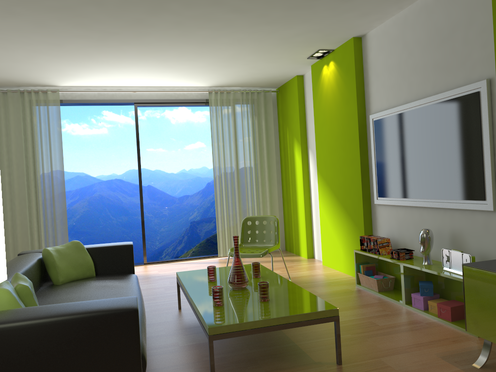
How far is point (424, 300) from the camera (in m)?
3.525
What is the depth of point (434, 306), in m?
3.393
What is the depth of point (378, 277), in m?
4.223
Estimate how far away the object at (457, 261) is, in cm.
321.3
